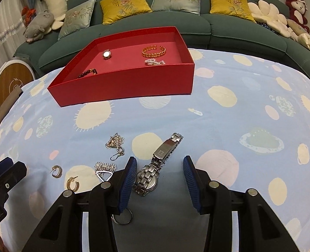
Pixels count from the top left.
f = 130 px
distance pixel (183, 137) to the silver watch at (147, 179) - 61 mm
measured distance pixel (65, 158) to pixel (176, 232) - 158 mm
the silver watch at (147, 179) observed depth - 120 mm
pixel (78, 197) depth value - 64 mm
